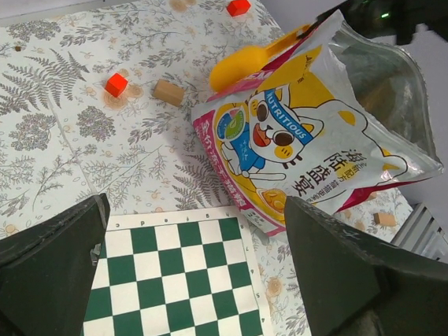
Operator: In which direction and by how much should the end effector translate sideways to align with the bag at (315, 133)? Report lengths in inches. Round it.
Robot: 6 in right.
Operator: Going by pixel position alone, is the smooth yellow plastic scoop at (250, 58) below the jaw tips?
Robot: No.
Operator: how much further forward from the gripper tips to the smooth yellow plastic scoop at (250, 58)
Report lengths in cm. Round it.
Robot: 39 cm.
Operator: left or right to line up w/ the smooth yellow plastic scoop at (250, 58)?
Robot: Right.
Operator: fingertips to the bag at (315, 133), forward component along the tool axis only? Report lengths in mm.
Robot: 206 mm.
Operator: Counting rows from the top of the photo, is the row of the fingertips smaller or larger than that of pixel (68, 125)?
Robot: Larger.
